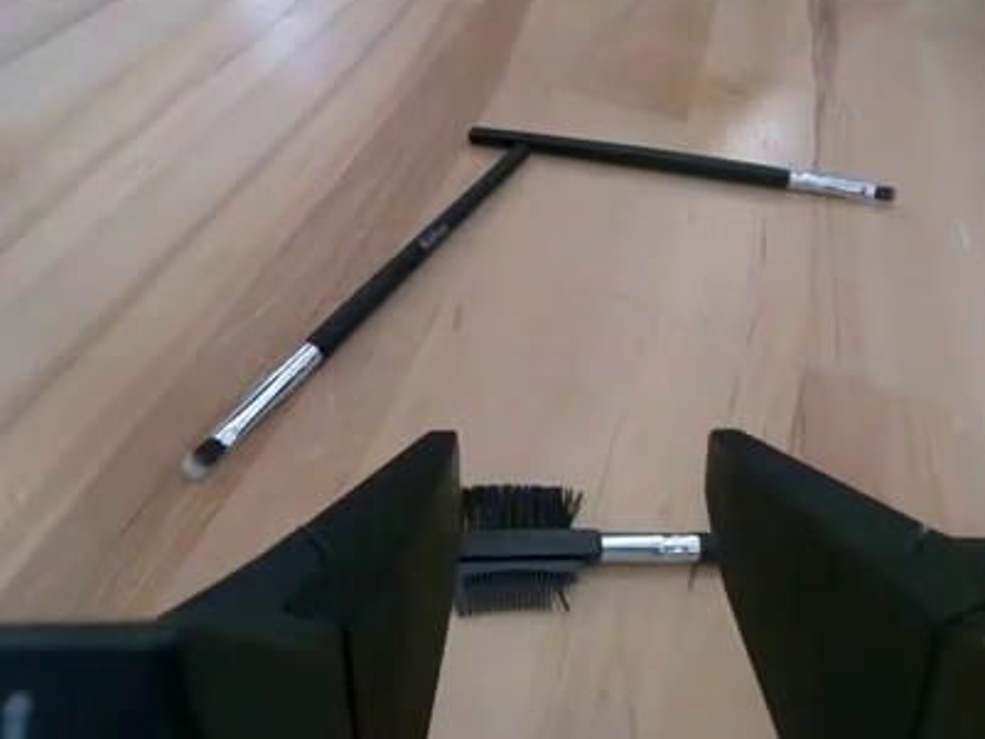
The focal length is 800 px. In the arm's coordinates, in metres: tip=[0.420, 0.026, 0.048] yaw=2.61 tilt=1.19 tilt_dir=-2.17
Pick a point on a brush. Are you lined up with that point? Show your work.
Brush: at (612, 546)
Going straight down, the gripper lands at: (526, 654)
Error right in the image ≈ 0.016 m
Error up in the image ≈ 0.022 m
Image right, in the arm's axes = (cos(yaw), sin(yaw)) = (cos(2.61), sin(2.61)) = (-0.862, 0.507)
Image up, in the arm's axes = (-sin(yaw), cos(yaw)) = (-0.507, -0.862)
Move = error right × image right + error up × image up = 0.016 × (-0.862, 0.507) + 0.022 × (-0.507, -0.862) = (-0.025, -0.011) m
New position = tip + move = (0.420, 0.026) + (-0.025, -0.011) = (0.395, 0.015) m
Distance to move = √((-0.025)² + (-0.011)²) = 0.027 m
Lined up (within 0.02 m)? 0.027 ≥ 0.02, so no
